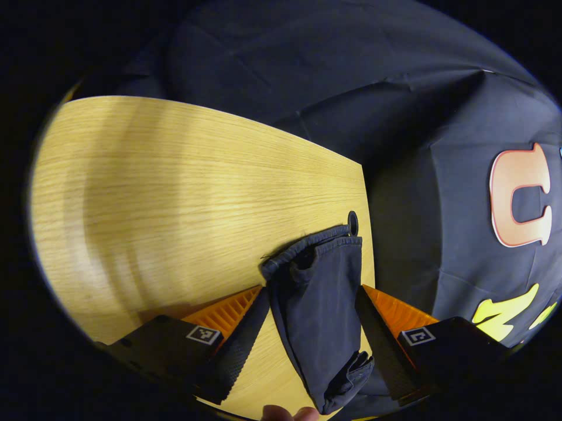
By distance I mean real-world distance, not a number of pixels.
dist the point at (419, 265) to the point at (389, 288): 12.0 centimetres
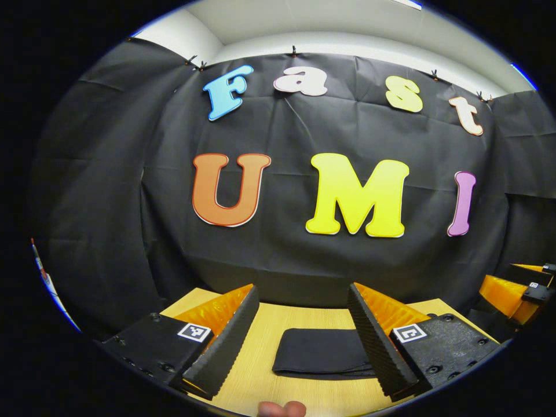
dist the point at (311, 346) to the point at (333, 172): 63.3 centimetres
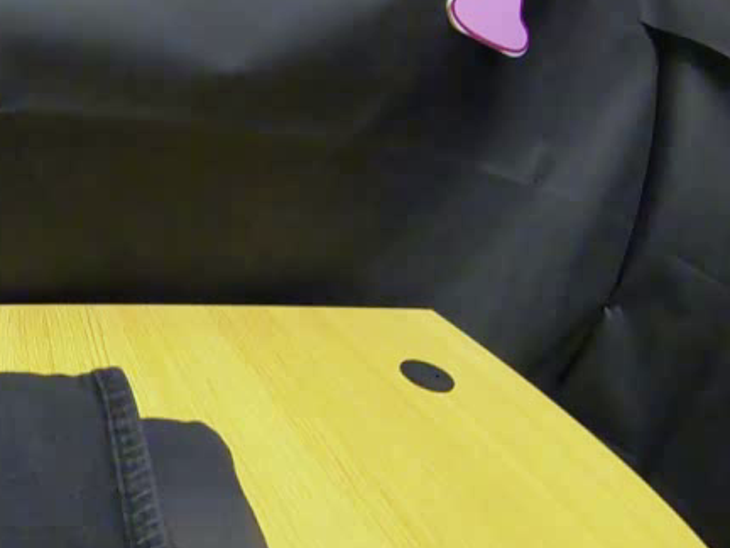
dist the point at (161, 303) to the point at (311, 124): 24.2 centimetres
